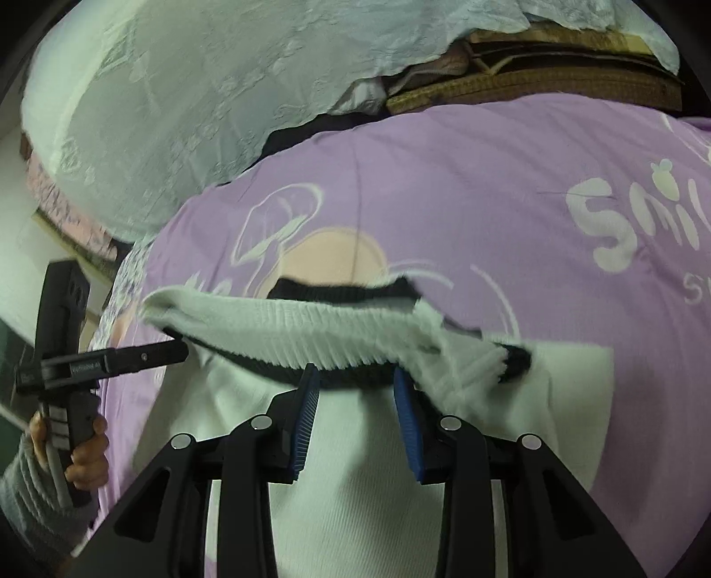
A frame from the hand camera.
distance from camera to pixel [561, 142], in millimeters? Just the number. 153
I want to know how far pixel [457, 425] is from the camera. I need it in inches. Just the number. 3.0
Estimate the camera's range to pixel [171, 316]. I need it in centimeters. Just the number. 18.0
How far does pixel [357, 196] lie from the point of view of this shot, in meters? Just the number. 0.270
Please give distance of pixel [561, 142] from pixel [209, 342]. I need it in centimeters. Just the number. 32.3
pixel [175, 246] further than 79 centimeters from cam No.
